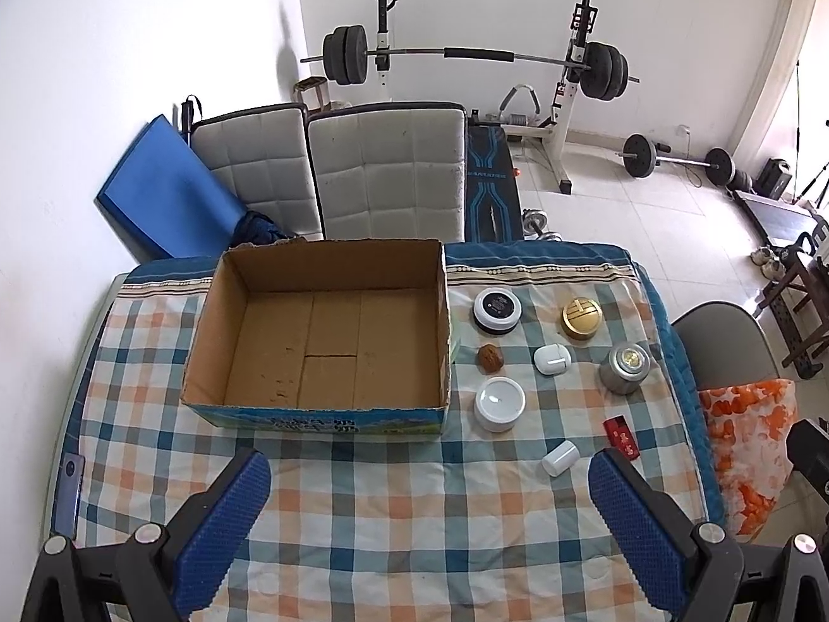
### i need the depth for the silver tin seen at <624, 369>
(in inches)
~19.9 in

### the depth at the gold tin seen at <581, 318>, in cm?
~56.7 cm

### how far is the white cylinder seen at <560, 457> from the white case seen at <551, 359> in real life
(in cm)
~14.8 cm

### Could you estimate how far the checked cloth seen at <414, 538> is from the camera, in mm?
~426 mm

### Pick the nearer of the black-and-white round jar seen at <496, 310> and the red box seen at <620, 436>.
the red box

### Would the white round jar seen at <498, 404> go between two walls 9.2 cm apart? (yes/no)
yes

